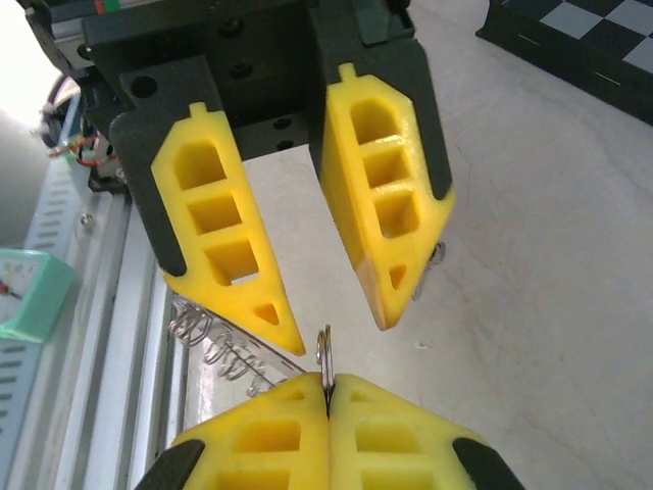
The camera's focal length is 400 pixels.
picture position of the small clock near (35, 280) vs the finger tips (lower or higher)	higher
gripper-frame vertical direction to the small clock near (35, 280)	down
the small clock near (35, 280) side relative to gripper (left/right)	left
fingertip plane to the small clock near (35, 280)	0.174 m
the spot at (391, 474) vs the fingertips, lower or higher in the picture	lower
